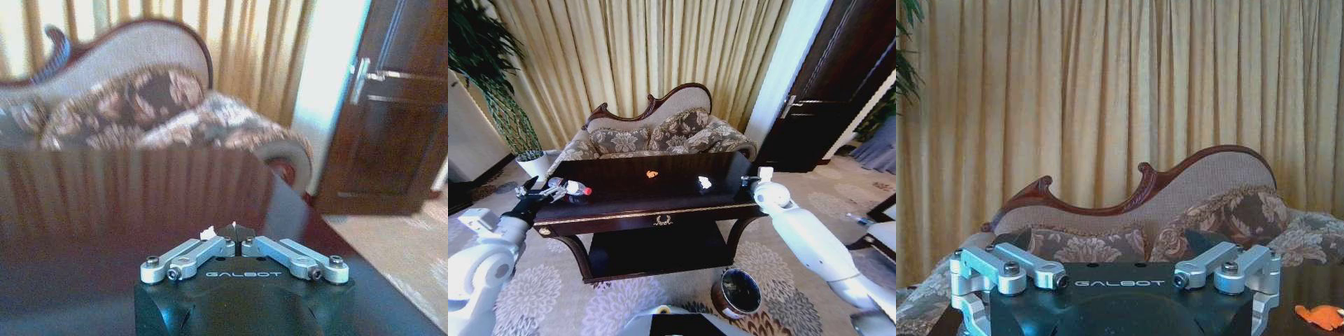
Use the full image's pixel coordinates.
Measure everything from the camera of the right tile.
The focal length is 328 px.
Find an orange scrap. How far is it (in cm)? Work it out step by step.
Location: (1322, 315)
Endpoints: (1318, 327), (1324, 304)
Size in the image = sqrt((1324 - 1318)^2 + (327 - 304)^2) = 24 px
Actual size ≈ 3.6 cm
Depth = focal length * actual size / size in the image = 328 * 3.6 / 24 = 49.2 cm
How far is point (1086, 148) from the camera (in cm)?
234.1
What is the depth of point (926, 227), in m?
2.176
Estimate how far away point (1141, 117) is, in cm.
234.2
